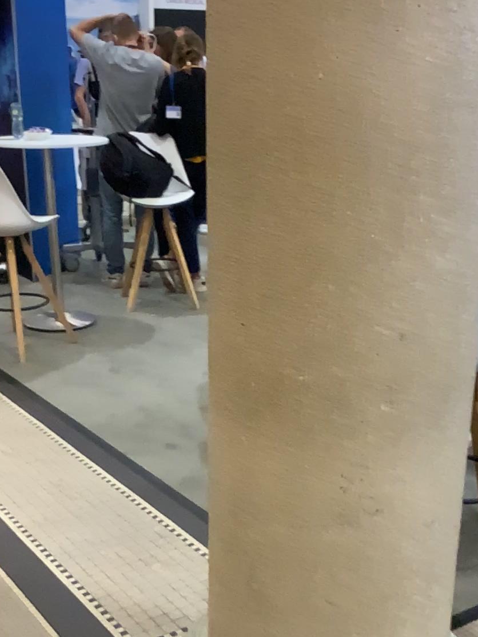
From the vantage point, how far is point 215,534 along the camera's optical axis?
1.84 m

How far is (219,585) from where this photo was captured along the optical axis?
1870mm

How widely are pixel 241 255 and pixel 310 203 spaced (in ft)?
0.55

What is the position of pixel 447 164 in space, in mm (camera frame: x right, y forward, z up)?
(343, 1550, 251)

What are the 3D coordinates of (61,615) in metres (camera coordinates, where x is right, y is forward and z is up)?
(-0.51, 2.58, -0.86)

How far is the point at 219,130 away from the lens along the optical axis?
1631mm

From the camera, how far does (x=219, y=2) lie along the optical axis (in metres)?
1.57

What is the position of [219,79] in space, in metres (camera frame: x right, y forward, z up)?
(-0.03, 1.60, 0.40)

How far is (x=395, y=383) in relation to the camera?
5.34 feet

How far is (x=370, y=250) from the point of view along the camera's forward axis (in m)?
1.56

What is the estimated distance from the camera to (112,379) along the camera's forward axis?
4.62m

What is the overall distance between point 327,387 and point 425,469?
0.26 m

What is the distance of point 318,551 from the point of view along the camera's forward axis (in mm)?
1706

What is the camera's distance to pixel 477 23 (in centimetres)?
153

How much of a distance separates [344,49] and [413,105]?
141 millimetres
